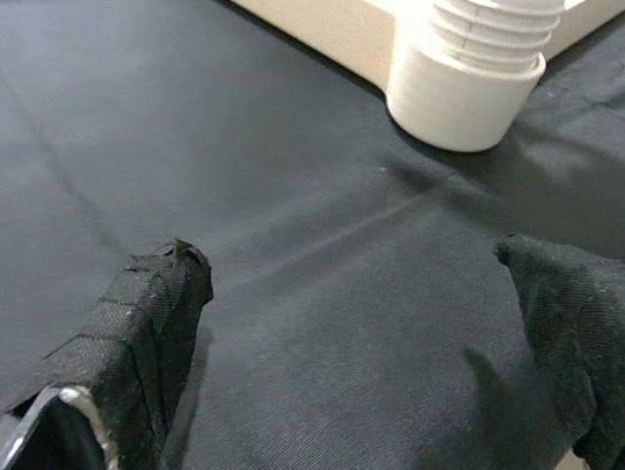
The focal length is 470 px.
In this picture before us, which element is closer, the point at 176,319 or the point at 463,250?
the point at 176,319

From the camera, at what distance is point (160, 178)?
177 millimetres

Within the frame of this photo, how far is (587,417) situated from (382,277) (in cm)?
9.1

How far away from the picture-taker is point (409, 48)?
0.634 ft

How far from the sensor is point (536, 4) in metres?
0.162

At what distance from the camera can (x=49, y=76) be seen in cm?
21.5

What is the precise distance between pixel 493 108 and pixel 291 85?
9.9cm

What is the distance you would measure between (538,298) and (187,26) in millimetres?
249

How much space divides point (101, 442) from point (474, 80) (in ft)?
0.580

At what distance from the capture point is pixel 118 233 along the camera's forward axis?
15.6cm

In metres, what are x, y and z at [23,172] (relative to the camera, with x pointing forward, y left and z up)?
(0.171, 0.106, 0.023)

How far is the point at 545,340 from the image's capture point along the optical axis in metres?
0.086

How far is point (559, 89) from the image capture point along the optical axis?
0.871 feet

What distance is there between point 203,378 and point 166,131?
114 mm

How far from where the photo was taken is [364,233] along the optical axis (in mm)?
173

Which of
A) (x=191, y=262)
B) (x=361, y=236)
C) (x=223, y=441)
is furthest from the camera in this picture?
(x=361, y=236)

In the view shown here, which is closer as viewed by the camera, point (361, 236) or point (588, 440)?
point (588, 440)

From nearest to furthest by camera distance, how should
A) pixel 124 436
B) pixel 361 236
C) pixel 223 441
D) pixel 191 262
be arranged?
pixel 124 436 → pixel 191 262 → pixel 223 441 → pixel 361 236

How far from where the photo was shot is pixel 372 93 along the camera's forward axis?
23.8 cm

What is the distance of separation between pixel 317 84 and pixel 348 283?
4.90 inches

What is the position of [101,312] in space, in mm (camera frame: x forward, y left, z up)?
(71, 32, -12)

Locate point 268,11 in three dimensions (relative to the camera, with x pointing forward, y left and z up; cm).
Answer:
(27.0, 2.6, 13.2)

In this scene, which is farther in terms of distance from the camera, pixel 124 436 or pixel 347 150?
pixel 347 150
